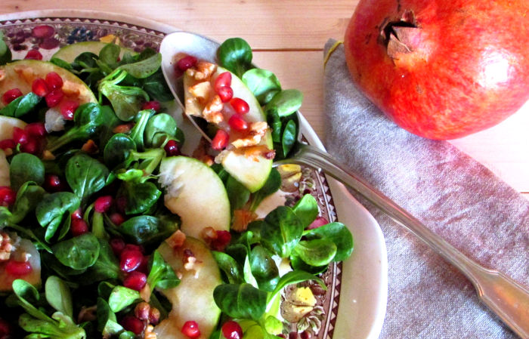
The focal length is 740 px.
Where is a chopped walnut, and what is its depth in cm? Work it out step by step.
Pixel: (252, 135)
Edge pixels: (236, 147), (267, 124)
Size in the image = √((267 − 236)² + (147 − 124)²) = 39 px
Actual size ≈ 1.9 cm
Depth = focal length × actual size / size in the image = 740 × 1.9 / 39 = 36.1 cm
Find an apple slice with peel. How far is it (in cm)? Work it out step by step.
Pixel: (232, 155)
Edge pixels: (211, 77), (262, 186)
Size in the image = √((262 − 211)² + (186 − 77)²) = 120 px
Actual size ≈ 6.0 cm
Depth = focal length × actual size / size in the image = 740 × 6.0 / 120 = 37.0 cm
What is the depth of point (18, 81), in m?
0.381
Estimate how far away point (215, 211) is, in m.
0.360
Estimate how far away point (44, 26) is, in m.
0.432
